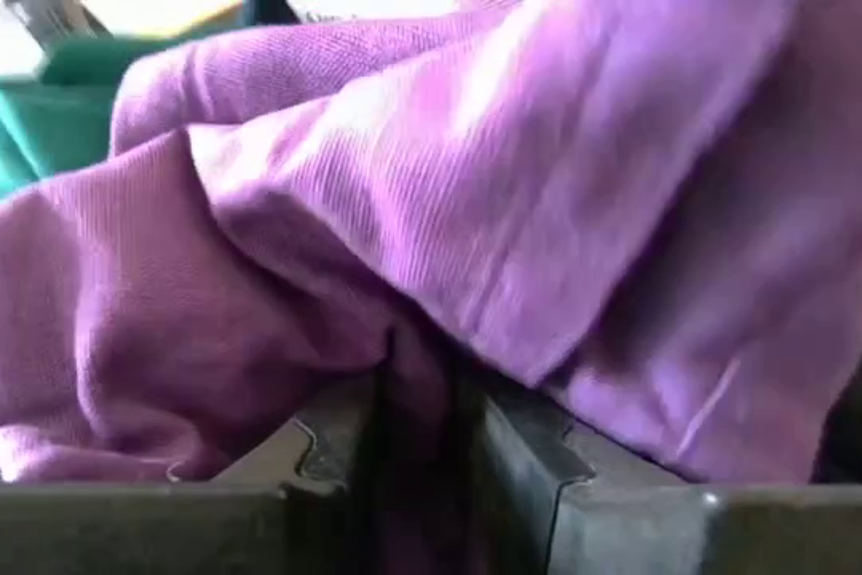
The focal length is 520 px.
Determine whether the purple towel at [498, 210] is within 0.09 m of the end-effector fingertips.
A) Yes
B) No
A) Yes
